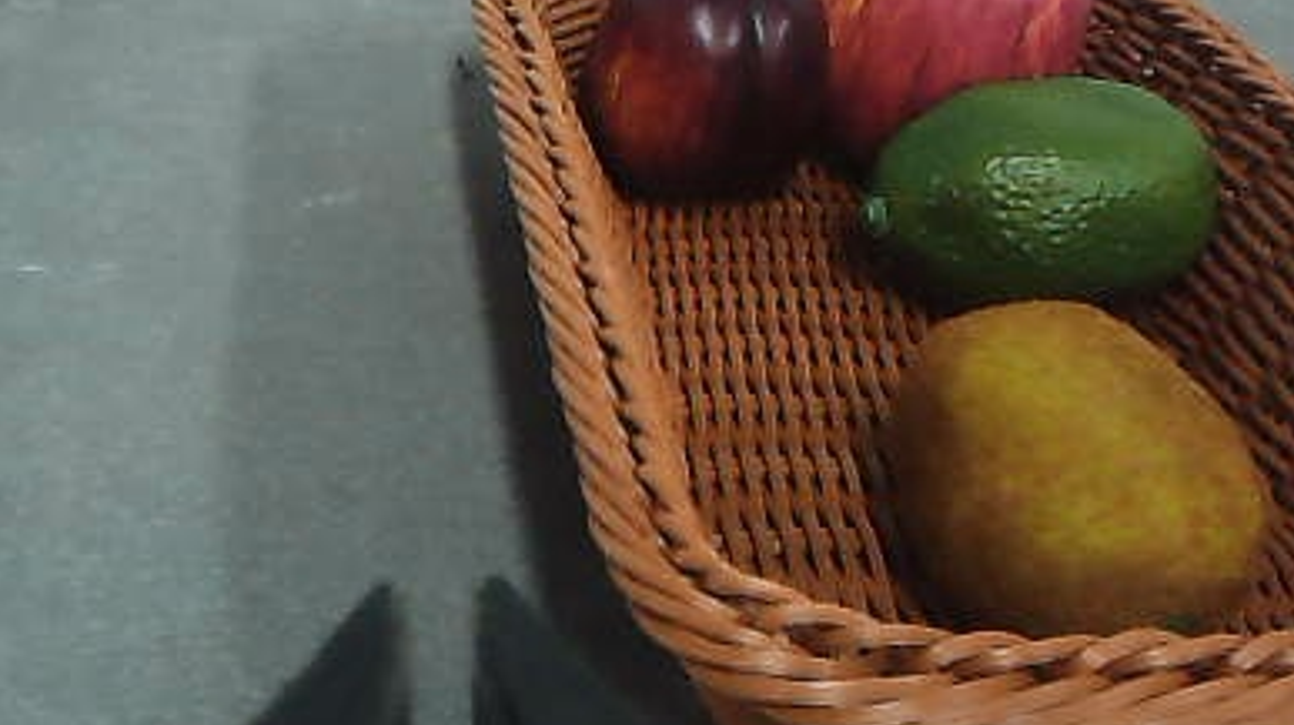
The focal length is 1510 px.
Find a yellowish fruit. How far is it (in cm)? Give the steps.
Position in the image: (1074, 466)
Opposite edges: (888, 472), (1255, 464)
Span in the image = √((1255 - 888)² + (472 - 464)²) = 367 px
Physical span ≈ 6.3 cm
Distance = focal length × physical span / span in the image = 1510 × 6.3 / 367 = 25.9 cm
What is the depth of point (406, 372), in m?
0.342
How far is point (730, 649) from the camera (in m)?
0.199
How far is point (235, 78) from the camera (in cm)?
45.9
